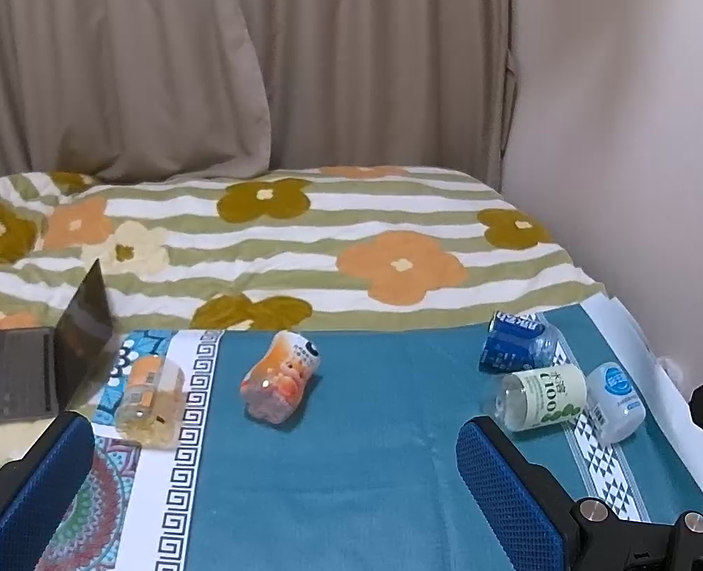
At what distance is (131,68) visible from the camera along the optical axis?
3.715ft

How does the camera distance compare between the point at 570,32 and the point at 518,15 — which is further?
the point at 518,15

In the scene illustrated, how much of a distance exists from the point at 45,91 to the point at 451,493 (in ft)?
5.23

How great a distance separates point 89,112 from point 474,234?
1322 mm

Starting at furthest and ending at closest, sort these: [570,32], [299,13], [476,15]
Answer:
1. [476,15]
2. [299,13]
3. [570,32]

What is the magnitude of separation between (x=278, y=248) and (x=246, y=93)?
546mm

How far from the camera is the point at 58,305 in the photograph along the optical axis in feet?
2.68

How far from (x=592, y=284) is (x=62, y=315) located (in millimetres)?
1209

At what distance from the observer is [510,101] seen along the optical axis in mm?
1404

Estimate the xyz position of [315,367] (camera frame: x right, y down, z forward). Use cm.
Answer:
(-3.7, 8.7, 45.3)

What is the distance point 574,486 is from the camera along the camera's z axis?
367mm

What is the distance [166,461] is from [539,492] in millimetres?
384

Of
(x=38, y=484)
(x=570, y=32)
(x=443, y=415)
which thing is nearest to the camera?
(x=38, y=484)

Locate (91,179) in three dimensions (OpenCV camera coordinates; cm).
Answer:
(-95.5, -41.0, 135.8)

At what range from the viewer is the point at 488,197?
133.3 cm

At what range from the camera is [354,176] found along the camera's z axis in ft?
4.44

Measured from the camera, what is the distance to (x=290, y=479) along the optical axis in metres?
0.37

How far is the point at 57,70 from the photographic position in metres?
1.07

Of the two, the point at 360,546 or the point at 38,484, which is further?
the point at 360,546

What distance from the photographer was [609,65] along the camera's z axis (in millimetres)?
902

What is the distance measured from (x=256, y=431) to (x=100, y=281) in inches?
22.05

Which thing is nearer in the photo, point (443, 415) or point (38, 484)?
point (38, 484)

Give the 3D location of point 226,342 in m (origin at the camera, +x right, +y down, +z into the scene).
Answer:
(-0.152, 0.070, 0.508)
